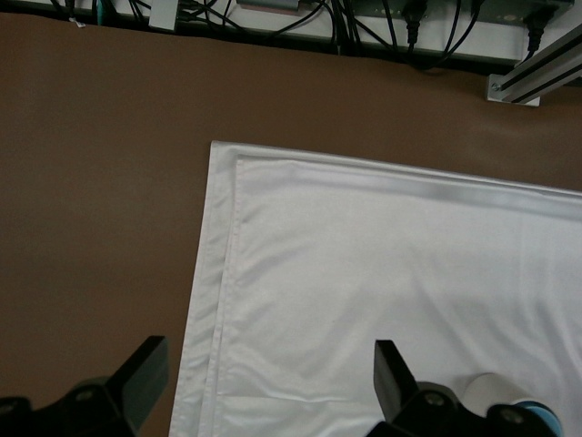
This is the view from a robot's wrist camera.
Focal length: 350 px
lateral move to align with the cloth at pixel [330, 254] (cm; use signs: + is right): 6.4
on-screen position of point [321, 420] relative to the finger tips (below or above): below
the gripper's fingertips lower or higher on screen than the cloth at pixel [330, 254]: lower
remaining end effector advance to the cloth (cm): 36.2
